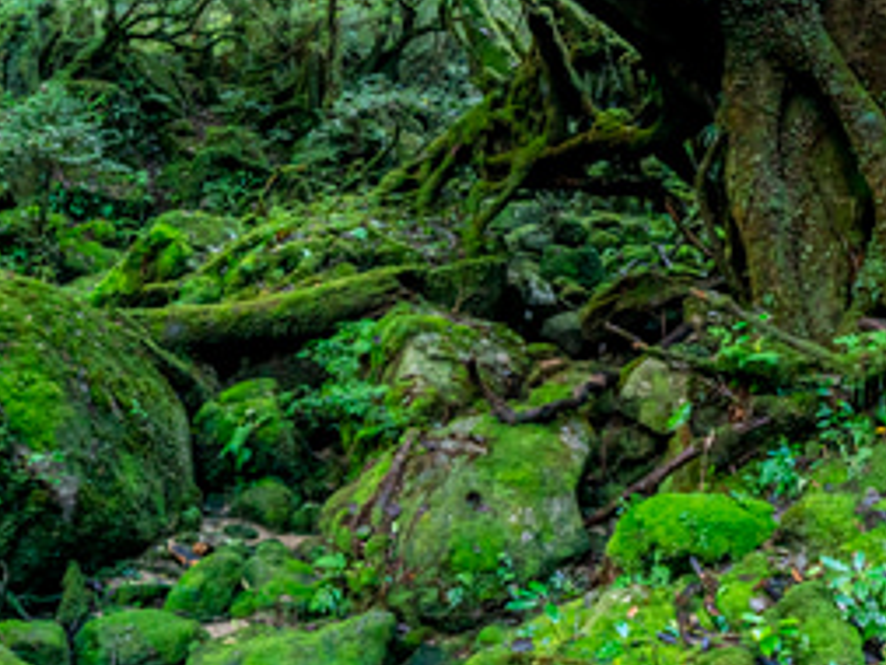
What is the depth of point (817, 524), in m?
4.461
